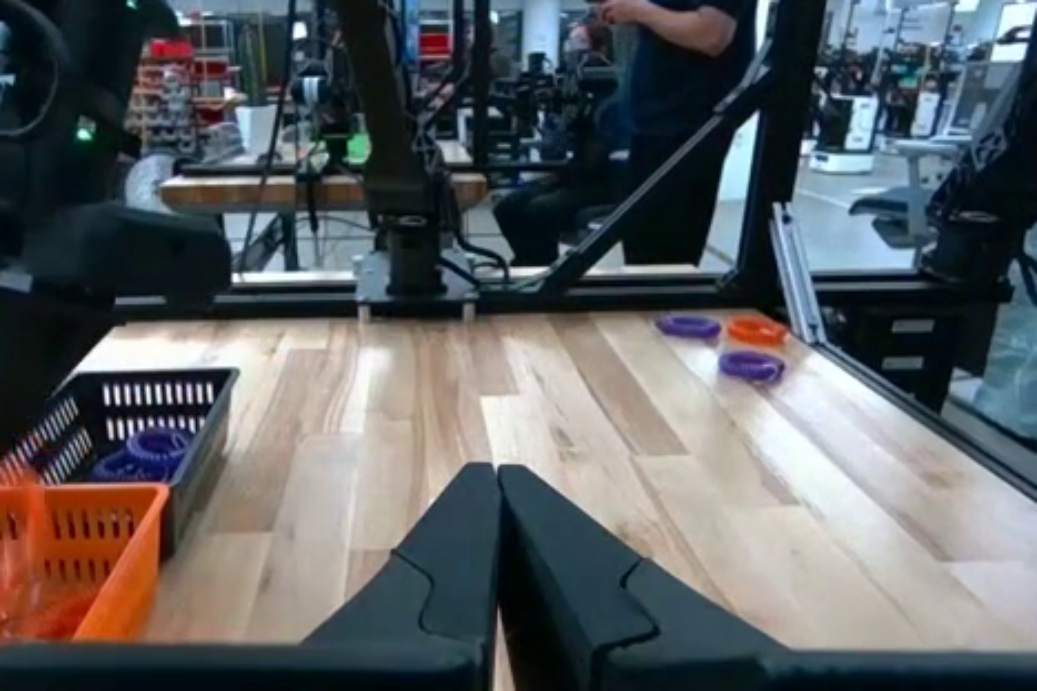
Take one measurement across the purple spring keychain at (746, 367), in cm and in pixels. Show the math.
Physical size ≈ 5.2 cm
Edge pixels: (720, 367), (784, 367)
Size in the image = 784 - 720 = 64 px
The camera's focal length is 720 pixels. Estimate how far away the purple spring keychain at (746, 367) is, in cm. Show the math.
Depth = focal length * physical size / size in the image = 720 * 5.2 / 64 = 58.5 cm
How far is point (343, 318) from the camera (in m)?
0.755
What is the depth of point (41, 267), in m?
0.253
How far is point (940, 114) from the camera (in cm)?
339.8
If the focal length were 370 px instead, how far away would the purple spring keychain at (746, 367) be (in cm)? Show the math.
Depth = focal length * physical size / size in the image = 370 * 5.2 / 64 = 30.1 cm
